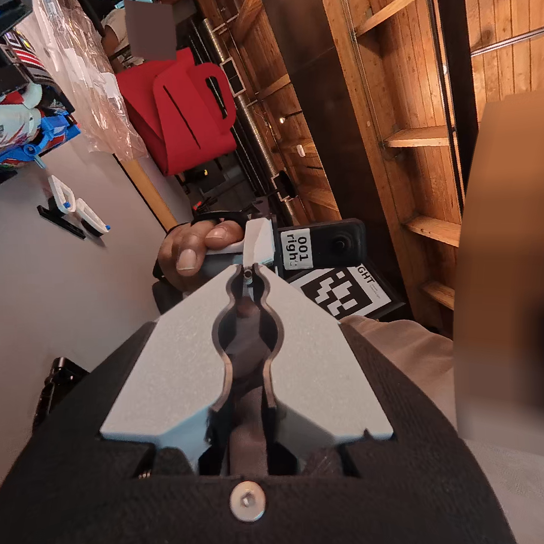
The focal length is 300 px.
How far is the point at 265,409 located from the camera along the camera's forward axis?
0.253 feet

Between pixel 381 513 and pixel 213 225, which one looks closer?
pixel 381 513

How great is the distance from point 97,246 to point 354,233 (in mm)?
244

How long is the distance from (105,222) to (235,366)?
0.816ft

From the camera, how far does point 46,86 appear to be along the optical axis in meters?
0.191

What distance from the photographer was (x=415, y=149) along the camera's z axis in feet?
13.759

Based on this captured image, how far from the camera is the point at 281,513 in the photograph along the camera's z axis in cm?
4.6

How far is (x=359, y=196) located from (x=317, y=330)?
4.628 m

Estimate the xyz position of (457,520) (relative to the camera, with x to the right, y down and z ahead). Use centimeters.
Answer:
(3.2, 4.3, 5.1)

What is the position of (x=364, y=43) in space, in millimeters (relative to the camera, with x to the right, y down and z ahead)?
(1045, -2611, 3810)

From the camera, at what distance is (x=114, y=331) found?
22.4cm

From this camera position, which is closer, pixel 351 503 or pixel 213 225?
pixel 351 503

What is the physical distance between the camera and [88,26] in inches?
20.60

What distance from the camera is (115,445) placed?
5.7 cm

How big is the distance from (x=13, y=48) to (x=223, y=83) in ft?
3.001

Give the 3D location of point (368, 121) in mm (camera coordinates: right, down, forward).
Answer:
(1202, -1882, 4116)

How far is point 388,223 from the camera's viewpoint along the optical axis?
15.080 ft

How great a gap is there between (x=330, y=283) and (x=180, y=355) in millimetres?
849

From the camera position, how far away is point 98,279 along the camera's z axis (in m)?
0.248

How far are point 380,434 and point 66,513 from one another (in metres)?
0.061
